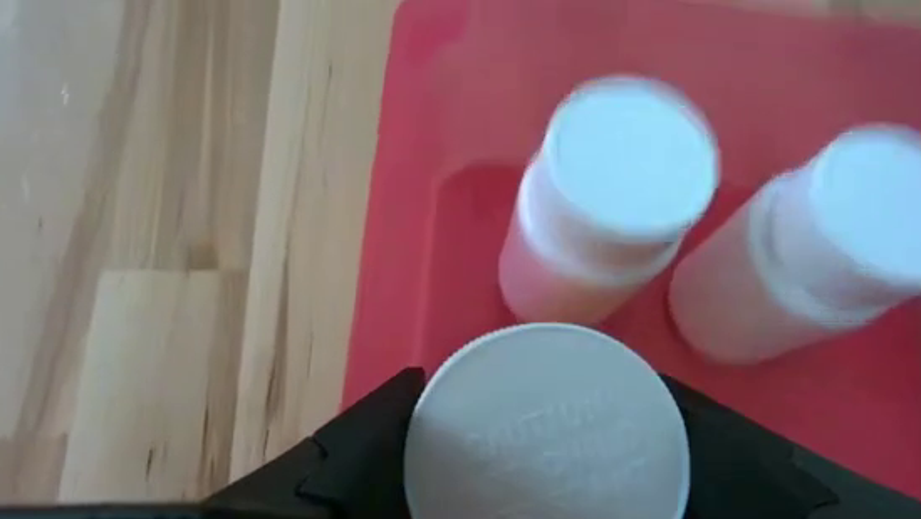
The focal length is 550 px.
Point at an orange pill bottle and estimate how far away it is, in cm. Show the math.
Location: (549, 459)
Endpoints: (405, 463), (688, 463)
Span in pixels = 688 - 405 = 283 px
Physical span ~ 4.2 cm
Distance = focal length * physical span / span in pixels = 550 * 4.2 / 283 = 8.2 cm
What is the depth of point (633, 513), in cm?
7.8
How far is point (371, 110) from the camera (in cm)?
19.7
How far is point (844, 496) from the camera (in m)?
0.061
